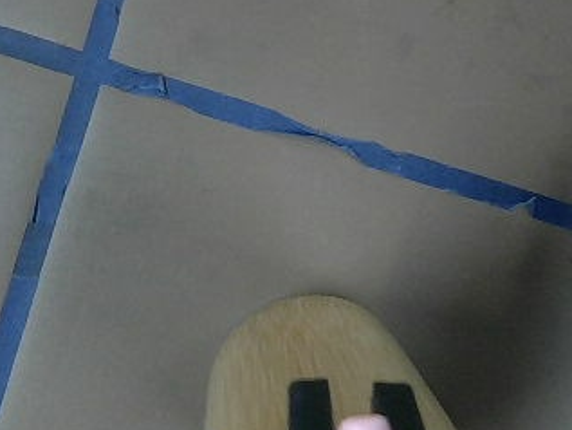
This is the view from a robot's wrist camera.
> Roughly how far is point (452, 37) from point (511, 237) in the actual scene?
0.083m
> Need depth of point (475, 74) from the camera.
0.320m
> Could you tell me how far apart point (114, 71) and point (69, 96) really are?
0.019m
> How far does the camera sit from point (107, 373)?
0.335m
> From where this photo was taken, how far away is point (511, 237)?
0.334m
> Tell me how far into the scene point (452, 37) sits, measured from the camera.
0.317m
